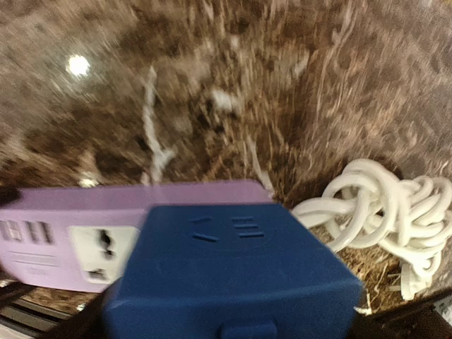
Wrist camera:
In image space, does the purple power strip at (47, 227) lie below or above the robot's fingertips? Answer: Above.
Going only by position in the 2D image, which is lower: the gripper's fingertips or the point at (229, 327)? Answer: The point at (229, 327).
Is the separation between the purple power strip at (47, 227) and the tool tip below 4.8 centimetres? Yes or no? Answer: No.
